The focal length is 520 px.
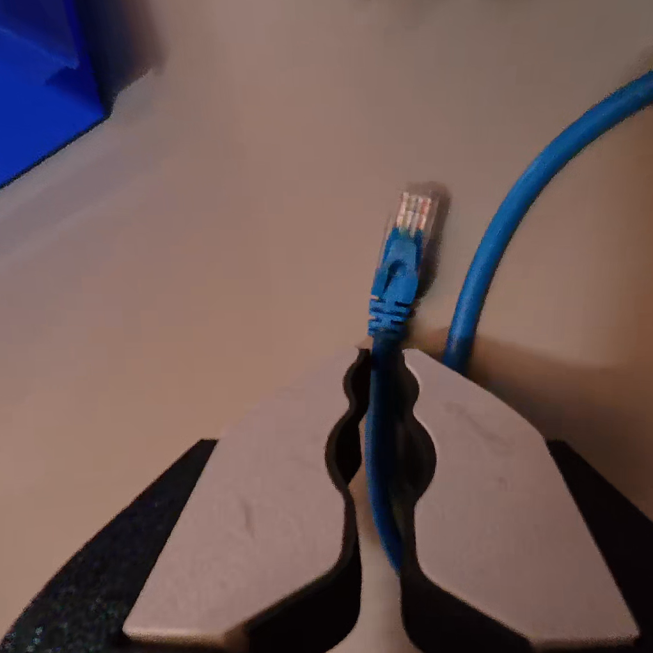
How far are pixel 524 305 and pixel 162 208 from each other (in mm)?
126

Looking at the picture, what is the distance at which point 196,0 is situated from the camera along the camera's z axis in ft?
0.612

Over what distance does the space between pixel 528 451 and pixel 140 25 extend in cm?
19.0

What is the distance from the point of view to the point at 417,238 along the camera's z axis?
13.9 centimetres

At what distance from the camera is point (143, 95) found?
0.196 metres

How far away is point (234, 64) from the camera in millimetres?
178

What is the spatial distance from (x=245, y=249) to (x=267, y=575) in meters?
0.121

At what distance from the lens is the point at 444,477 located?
8.1cm

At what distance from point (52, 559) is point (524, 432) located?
20.1 cm

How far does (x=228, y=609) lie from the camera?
63mm

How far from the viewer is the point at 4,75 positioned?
6.63 inches

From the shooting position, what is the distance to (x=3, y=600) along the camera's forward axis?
0.725 feet

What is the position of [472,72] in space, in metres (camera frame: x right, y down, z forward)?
(0.040, -0.065, 0.142)

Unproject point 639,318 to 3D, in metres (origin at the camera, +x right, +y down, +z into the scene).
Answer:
(0.076, -0.002, 0.118)

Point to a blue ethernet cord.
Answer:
(386, 449)

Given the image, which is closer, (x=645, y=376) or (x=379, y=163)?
(x=645, y=376)
